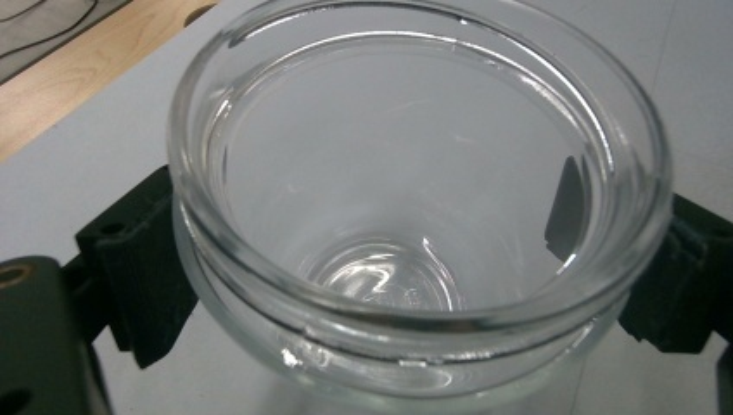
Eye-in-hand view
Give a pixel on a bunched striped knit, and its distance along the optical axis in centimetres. I don't see a bunched striped knit.
Could you estimate how far the surface at (151, 225) is from the camera? Tell me briefly. Around 7.1 cm.
Need the farther of the surface at (386, 244) and the surface at (102, 139) from the camera. Answer in a sentence. The more distant is the surface at (102, 139).
Estimate the distance that separates the surface at (716, 196) and the jar seen at (415, 217). Tell me briefly. Roughly 15.3 cm in a straight line.
